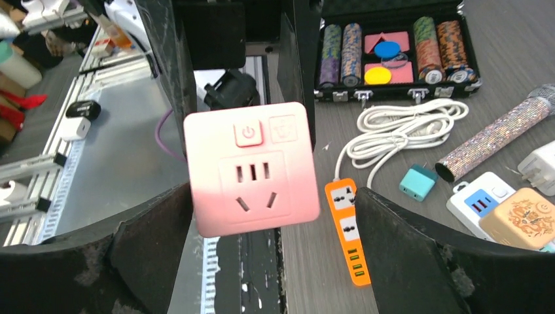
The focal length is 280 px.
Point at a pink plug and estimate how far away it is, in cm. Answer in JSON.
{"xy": [249, 150], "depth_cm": 13.2}
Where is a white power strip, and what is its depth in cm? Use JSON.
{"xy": [480, 194], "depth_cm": 39.7}
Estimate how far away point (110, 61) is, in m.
0.84
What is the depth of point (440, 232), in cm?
8.3
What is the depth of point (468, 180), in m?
0.44
